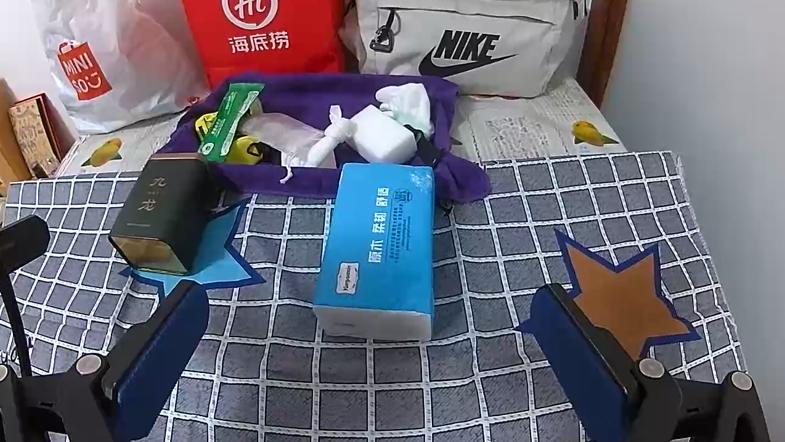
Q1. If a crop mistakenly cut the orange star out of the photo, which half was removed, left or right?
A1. right

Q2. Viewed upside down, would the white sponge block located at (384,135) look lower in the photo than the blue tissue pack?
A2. yes

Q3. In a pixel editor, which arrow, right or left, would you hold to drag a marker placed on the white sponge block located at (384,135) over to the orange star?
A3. right

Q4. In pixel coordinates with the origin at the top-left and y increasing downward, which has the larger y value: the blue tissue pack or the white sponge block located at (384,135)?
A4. the blue tissue pack

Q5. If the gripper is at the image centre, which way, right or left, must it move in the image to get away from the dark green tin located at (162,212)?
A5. right

